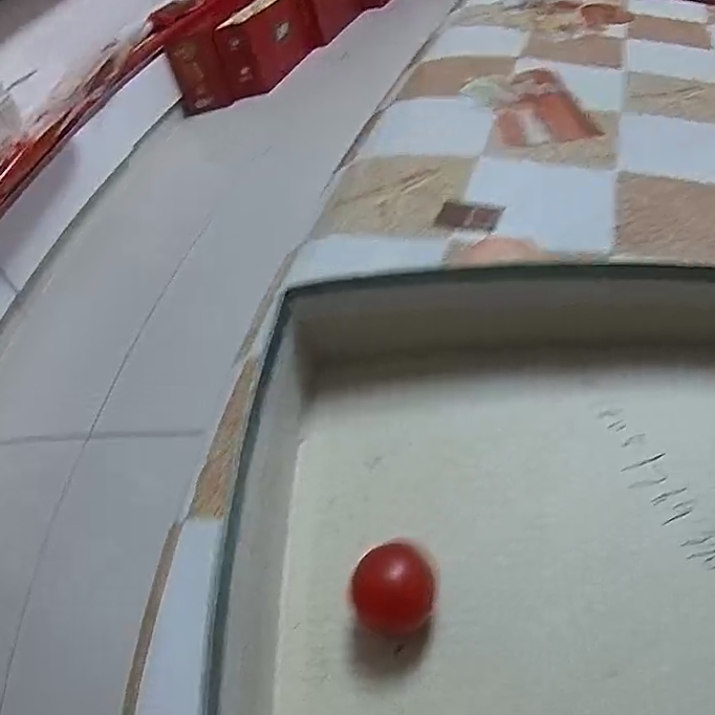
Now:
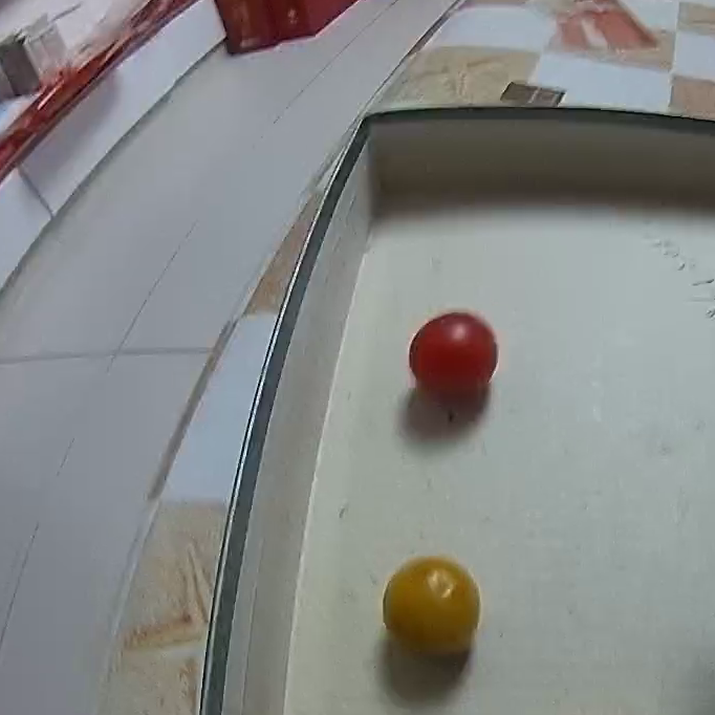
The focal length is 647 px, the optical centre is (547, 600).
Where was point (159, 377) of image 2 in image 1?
[132, 462]
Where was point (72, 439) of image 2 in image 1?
[51, 527]
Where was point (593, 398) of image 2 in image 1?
[539, 620]
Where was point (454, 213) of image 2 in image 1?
[389, 390]
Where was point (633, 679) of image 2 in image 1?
out of view
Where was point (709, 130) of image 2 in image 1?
[653, 275]
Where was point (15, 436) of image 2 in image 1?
out of view
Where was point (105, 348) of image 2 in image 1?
[77, 432]
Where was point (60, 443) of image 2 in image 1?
[39, 532]
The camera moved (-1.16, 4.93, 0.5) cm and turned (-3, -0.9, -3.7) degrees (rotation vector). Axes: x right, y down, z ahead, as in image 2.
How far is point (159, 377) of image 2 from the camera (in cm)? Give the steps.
Same point in image 1: (132, 462)
Lens distortion: too large to triangulate
Estimated depth ≈ 85.9 cm
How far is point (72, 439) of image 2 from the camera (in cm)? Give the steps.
Same point in image 1: (51, 527)
Lens distortion: too large to triangulate
Estimated depth ≈ 83.1 cm
